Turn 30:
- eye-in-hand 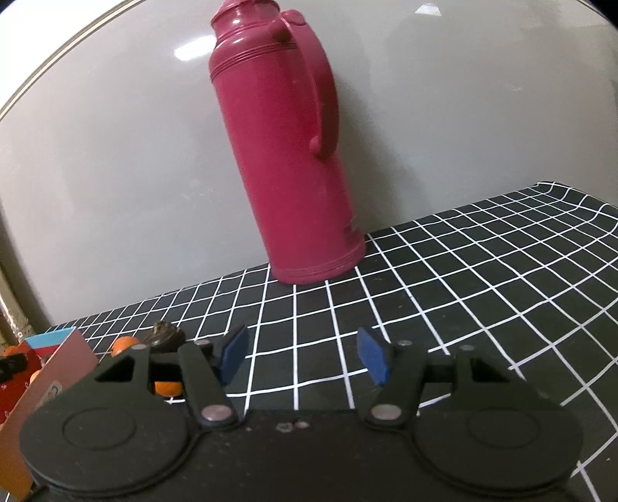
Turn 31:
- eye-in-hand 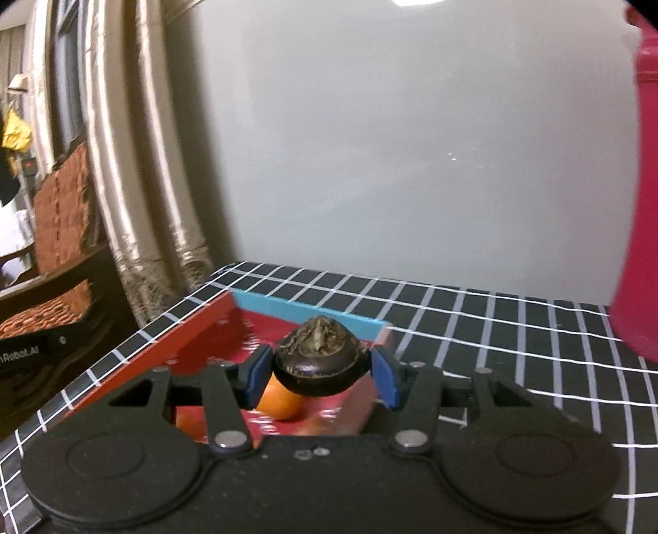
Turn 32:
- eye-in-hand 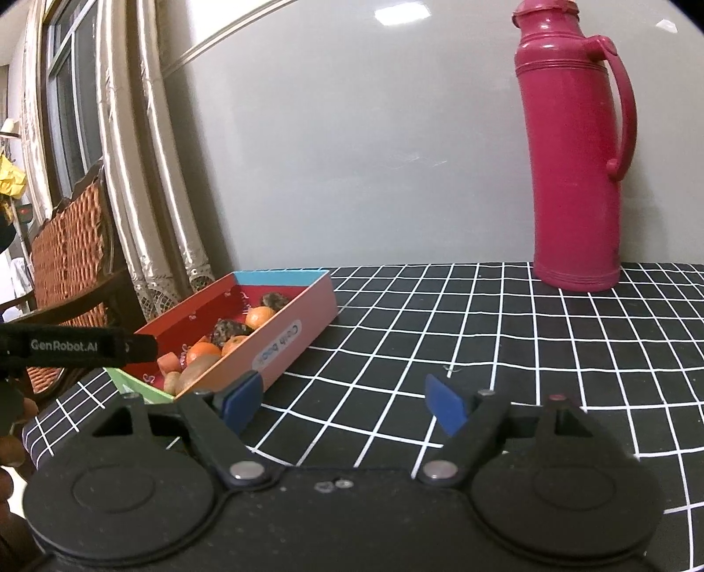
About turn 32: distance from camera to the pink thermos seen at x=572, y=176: 28.1 centimeters
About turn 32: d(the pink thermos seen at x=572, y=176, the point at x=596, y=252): 9.4 centimeters
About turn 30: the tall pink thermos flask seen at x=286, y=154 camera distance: 28.3 centimeters
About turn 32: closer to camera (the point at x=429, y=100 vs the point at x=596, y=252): the point at x=596, y=252
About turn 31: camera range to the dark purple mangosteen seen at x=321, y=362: 12.0 centimeters
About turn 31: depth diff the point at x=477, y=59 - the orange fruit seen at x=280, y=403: 4.5 centimeters
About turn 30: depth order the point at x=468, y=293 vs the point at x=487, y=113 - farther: the point at x=487, y=113
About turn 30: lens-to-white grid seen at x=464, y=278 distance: 25.3 centimeters
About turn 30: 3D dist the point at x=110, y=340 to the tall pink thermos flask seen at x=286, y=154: 35.1 centimeters
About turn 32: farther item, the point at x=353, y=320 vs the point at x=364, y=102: the point at x=364, y=102
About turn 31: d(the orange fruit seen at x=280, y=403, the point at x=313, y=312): 8.2 centimeters
